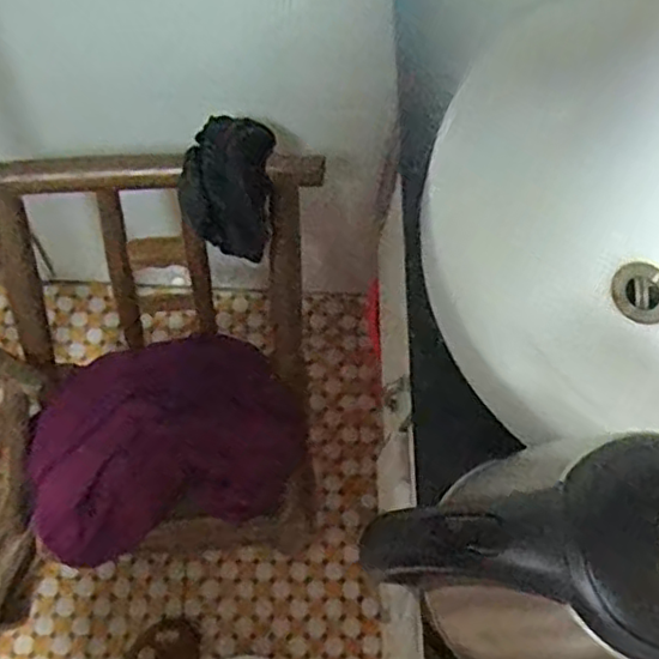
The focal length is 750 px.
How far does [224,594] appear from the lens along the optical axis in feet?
4.141

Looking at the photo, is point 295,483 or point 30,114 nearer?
point 30,114

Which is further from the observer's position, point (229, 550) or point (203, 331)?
point (229, 550)

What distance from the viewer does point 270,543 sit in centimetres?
128.1

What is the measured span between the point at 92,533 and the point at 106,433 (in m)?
0.144

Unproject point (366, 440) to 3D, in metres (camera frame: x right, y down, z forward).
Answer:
(0.066, 0.200, 1.358)

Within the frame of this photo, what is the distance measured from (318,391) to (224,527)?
0.979ft

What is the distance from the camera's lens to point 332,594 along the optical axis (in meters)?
1.258

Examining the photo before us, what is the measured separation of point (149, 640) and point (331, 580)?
1.033 feet

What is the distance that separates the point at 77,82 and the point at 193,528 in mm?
739

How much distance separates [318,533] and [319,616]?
13.4cm

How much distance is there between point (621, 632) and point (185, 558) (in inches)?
41.71

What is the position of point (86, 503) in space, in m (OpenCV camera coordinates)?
(-0.326, 0.234, 1.005)

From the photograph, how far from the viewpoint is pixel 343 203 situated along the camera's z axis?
1.313 meters

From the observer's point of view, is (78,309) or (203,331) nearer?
(203,331)

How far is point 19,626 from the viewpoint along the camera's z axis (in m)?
1.228

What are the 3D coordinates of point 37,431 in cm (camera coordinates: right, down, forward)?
(-37.5, 13.1, 96.0)

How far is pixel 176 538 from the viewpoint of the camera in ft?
4.216

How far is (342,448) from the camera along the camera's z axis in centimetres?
136.0

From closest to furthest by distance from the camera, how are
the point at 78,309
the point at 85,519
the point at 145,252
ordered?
the point at 145,252 → the point at 85,519 → the point at 78,309

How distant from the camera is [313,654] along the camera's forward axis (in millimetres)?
1234

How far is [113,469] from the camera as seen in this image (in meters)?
1.006

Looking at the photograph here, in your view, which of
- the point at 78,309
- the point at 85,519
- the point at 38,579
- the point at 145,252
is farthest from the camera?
the point at 78,309
